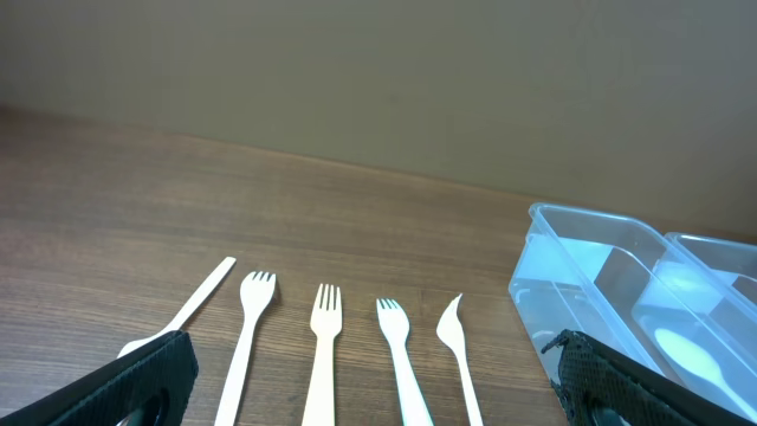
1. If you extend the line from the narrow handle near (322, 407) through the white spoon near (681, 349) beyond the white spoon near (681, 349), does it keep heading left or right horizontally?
right
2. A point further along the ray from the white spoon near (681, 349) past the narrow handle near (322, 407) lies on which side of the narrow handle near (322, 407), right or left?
left
